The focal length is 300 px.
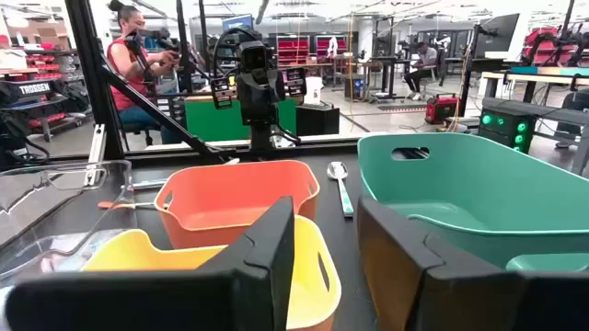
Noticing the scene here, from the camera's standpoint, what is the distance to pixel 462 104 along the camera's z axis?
431.4 centimetres

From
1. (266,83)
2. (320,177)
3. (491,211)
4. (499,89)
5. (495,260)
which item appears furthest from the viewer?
(499,89)

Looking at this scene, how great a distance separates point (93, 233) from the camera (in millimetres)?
415

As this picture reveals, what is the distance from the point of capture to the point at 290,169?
483 millimetres

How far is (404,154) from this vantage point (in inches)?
20.08

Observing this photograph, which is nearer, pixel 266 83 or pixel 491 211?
pixel 491 211

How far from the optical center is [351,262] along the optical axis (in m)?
0.354

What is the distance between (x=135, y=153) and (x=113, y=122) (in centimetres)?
11.3

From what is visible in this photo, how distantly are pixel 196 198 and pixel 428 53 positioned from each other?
5030mm

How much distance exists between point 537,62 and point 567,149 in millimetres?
1025

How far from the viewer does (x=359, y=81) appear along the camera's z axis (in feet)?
15.824

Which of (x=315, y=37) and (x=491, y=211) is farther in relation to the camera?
(x=315, y=37)

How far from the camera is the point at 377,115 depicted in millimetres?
4550

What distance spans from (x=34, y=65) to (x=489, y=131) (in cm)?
589.1

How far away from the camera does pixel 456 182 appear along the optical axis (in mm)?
465

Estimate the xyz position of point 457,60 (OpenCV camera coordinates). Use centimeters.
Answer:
(242.3, -156.1, 437.8)

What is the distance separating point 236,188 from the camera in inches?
19.09

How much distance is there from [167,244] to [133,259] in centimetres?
13.7

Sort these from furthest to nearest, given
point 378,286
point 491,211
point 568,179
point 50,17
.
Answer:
1. point 50,17
2. point 491,211
3. point 568,179
4. point 378,286

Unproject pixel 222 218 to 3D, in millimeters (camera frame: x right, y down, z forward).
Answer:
(-109, 81, 466)

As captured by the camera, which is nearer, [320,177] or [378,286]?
[378,286]

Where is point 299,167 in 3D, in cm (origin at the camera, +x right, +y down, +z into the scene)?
(1.0, 0.2, 47.1)

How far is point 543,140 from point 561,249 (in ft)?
14.804
